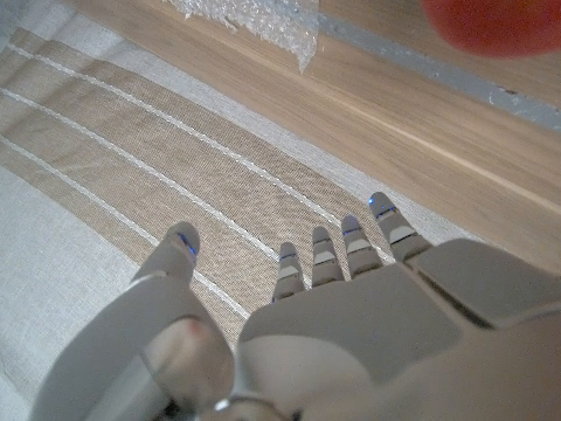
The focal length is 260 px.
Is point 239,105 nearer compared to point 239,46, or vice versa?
point 239,46

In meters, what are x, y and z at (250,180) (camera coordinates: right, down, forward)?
(-0.059, -0.053, 0.508)

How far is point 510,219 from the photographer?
33.4 cm

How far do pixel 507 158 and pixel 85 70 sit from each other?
826mm

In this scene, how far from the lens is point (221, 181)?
20.40 inches

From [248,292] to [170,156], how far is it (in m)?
0.31

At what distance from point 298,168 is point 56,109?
60.9cm

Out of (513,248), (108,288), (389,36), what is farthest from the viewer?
(108,288)

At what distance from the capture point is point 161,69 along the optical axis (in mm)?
585

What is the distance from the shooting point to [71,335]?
0.51m

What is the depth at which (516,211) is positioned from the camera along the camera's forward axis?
312 mm

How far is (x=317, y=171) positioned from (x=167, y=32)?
0.33 m

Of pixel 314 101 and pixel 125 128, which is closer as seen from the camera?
pixel 314 101

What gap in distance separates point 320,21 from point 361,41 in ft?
0.13

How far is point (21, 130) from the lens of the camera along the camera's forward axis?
24.68 inches

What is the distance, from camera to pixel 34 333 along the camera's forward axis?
523 millimetres

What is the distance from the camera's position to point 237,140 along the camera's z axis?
52.7 cm

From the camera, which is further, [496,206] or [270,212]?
[270,212]

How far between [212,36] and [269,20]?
0.448ft

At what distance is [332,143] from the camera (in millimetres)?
442

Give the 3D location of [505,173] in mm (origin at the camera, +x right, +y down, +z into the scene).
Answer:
(225, -34, 268)

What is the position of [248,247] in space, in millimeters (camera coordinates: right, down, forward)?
(-61, 64, 485)

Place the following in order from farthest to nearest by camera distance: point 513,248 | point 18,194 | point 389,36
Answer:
point 18,194, point 513,248, point 389,36
